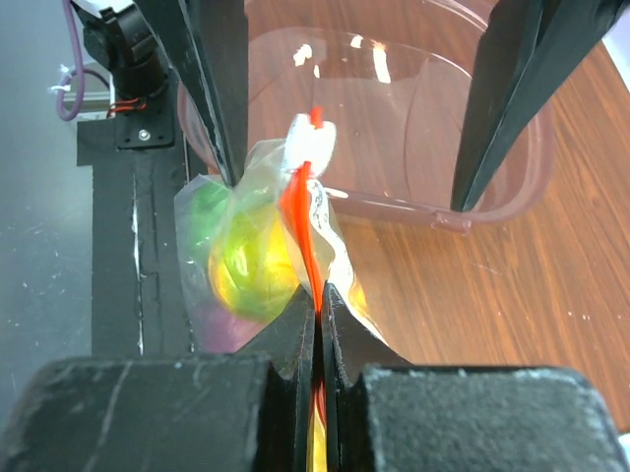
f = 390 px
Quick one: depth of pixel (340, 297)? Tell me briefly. The range from the camera to pixel (340, 297) is 12.3 centimetres.
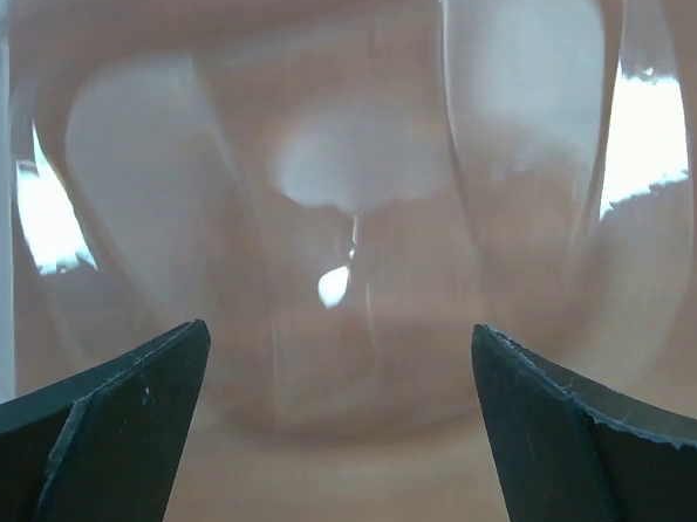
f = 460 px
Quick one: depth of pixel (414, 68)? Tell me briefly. The range from the camera to pixel (414, 68) is 30.9 centimetres.
